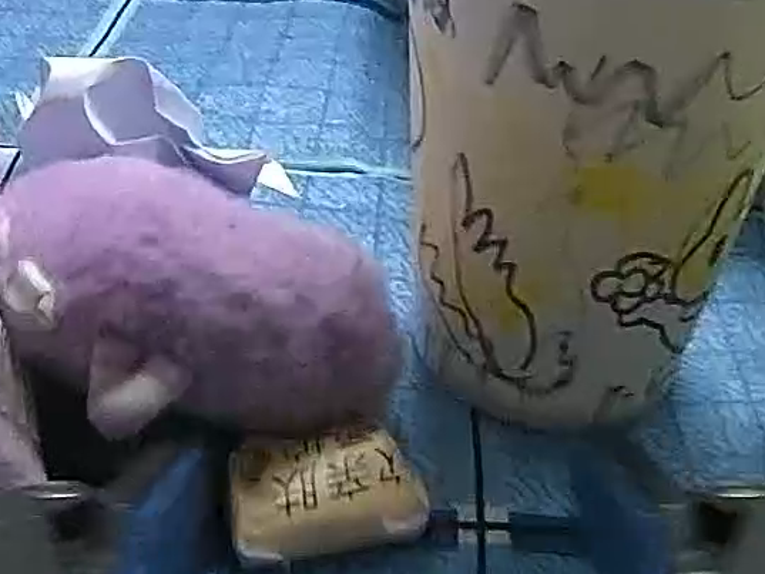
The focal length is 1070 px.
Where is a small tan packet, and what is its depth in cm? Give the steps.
Position in the image: (325, 499)
Opposite edges: (226, 505), (425, 486)
Apparent span = √((425 - 226)² + (505 - 486)²) = 200 px
Actual span ≈ 3.1 cm
Distance from the camera = focal length · actual span / apparent span = 1070 · 3.1 / 200 = 16.6 cm
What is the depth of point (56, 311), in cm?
14.9
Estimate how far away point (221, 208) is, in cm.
17.3
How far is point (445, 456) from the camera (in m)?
0.18
